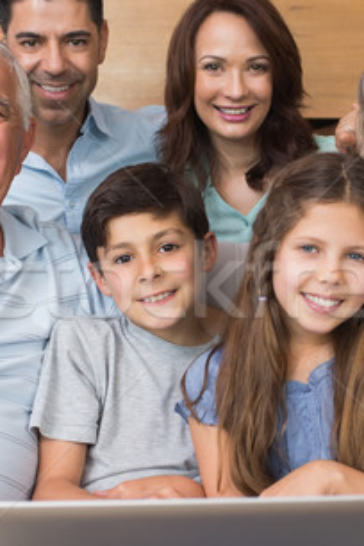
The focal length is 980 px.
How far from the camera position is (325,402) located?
57.3 inches

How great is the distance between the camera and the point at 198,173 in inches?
86.9

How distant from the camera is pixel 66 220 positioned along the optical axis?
2.16 metres

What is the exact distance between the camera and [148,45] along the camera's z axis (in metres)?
2.88

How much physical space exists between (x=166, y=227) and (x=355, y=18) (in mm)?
1495

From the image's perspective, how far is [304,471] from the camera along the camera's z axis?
1.26 meters

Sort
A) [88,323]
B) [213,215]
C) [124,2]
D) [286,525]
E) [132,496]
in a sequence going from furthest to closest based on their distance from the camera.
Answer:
1. [124,2]
2. [213,215]
3. [88,323]
4. [132,496]
5. [286,525]

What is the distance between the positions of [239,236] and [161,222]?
0.47 m

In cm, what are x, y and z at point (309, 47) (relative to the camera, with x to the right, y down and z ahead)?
(38, -67, 289)

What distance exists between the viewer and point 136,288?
1.63 meters

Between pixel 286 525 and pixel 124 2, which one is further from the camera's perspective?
pixel 124 2

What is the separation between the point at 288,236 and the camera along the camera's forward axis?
1.52m

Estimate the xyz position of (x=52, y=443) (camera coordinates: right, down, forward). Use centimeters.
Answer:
(-20, 27, 155)

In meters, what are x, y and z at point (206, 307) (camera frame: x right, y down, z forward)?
(0.04, 0.06, 1.74)

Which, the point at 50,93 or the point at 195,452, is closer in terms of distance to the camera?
the point at 195,452

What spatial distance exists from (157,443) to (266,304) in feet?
0.92

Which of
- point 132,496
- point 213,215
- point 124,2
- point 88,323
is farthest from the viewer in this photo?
point 124,2

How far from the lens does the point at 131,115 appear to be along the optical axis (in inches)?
94.3

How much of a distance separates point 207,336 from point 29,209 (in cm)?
44

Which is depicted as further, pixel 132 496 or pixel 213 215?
pixel 213 215

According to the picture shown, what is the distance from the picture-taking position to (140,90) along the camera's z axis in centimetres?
291

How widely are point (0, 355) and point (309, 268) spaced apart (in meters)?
0.54

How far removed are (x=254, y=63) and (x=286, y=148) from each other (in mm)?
206
